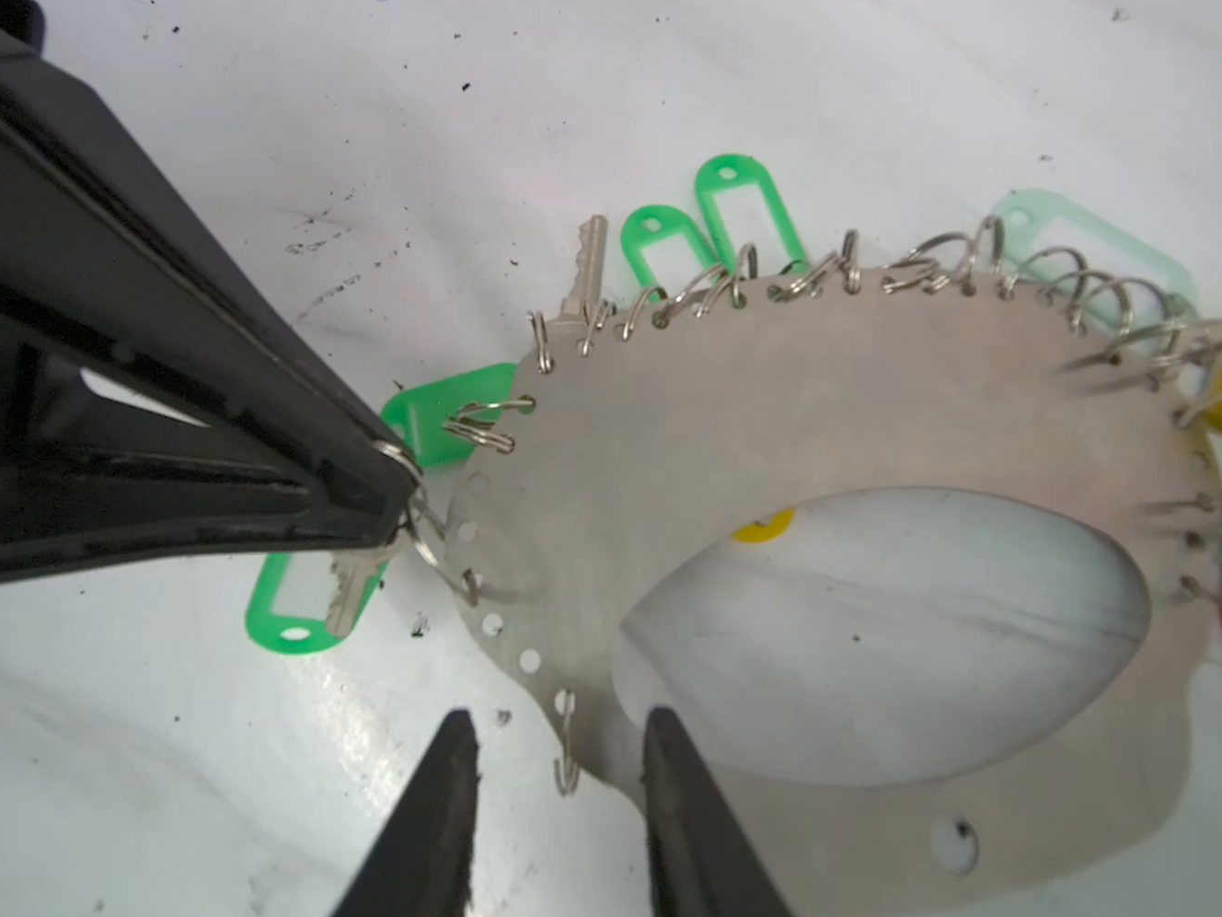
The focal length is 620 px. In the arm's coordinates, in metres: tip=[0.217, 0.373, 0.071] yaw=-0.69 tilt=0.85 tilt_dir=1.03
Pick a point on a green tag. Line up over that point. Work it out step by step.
Green tag: at (306, 602)
Where the gripper would land: (572, 725)
Gap right in the picture ≈ -0.074 m
Gap up in the picture ≈ 0.024 m
Picture right, in the arm's axes = (cos(yaw), sin(yaw)) = (cos(-0.69), sin(-0.69)) = (0.771, -0.637)
Picture up, in the arm's axes = (-sin(yaw), cos(yaw)) = (0.637, 0.771)
Move = gap right × picture right + gap up × picture up = -0.074 × (0.771, -0.637) + 0.024 × (0.637, 0.771) = (-0.042, 0.066) m
Target = tip + move = (0.217, 0.373) + (-0.042, 0.066) = (0.175, 0.439) m
Distance to move = √((-0.042)² + 0.066²) = 0.078 m
Already lined up (within 0.02 m)? 0.078 ≥ 0.02, so no
